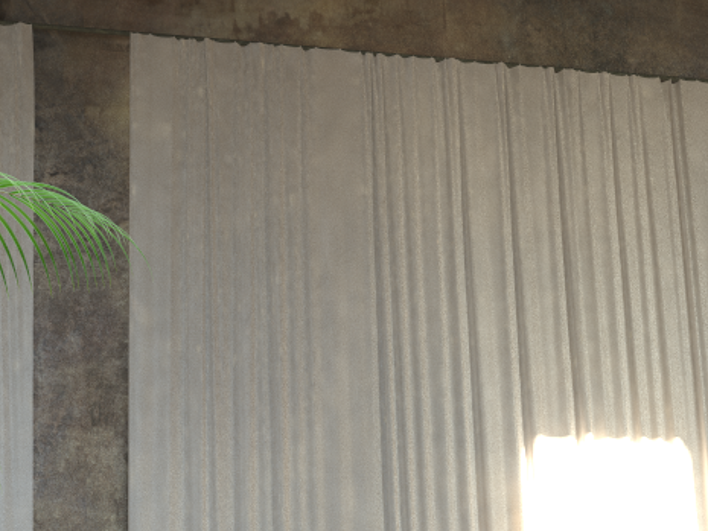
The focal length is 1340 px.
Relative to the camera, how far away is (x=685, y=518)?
1395cm

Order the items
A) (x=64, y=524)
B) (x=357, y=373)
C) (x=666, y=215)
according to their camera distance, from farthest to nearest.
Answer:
(x=666, y=215) → (x=357, y=373) → (x=64, y=524)

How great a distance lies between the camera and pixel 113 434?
13.1 meters

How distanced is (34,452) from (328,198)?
4055 millimetres

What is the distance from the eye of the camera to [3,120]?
1394 centimetres

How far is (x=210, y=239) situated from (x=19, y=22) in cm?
298

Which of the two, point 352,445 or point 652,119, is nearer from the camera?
point 352,445

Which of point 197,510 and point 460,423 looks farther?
point 460,423

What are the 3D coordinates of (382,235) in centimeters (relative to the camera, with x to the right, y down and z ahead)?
(30, -30, 1435)

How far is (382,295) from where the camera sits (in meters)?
14.1

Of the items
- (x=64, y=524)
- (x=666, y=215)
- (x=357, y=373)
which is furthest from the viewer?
(x=666, y=215)

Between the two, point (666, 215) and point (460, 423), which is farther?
point (666, 215)

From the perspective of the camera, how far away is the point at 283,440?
522 inches

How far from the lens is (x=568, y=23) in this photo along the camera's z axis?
16094 millimetres

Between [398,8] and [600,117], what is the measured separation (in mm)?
2548

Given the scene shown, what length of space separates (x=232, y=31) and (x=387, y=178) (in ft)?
7.56

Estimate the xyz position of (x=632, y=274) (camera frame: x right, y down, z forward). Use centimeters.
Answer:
(304, 11, 1487)

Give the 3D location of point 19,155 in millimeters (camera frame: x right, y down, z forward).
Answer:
(-3345, -1062, 13851)

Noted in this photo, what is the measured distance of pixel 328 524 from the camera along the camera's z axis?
43.0 ft

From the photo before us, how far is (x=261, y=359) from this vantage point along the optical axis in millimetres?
13623

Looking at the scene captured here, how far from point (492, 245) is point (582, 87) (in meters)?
2.25

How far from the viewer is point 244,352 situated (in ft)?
44.4

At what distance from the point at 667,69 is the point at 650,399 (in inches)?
160
